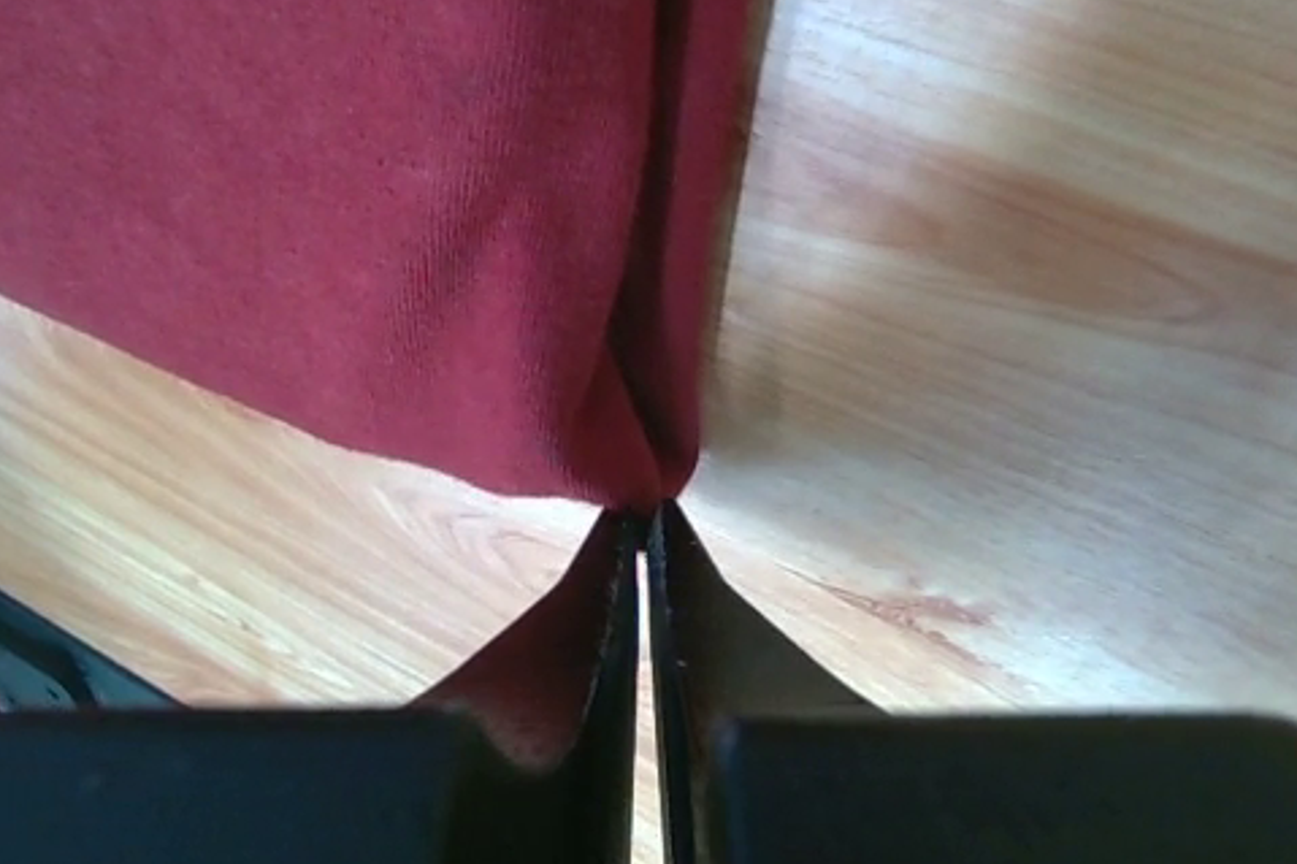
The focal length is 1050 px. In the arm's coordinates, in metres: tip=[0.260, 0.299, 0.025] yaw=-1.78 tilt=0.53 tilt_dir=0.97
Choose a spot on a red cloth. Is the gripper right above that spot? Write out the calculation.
Red cloth: at (307, 66)
Where the gripper would land: (680, 484)
Error right in the image ≈ -0.040 m
Error up in the image ≈ 0.063 m
Image right, in the arm's axes = (cos(yaw), sin(yaw)) = (cos(-1.78), sin(-1.78)) = (-0.208, -0.978)
Image up, in the arm's axes = (-sin(yaw), cos(yaw)) = (0.978, -0.208)
Move = error right × image right + error up × image up = -0.040 × (-0.208, -0.978) + 0.063 × (0.978, -0.208) = (0.070, 0.026) m
New position = tip + move = (0.260, 0.299) + (0.070, 0.026) = (0.330, 0.325) m
Length of the move = √(0.070² + 0.026²) = 0.075 m
Lined up (within 0.02 m)? 0.075 ≥ 0.02, so no
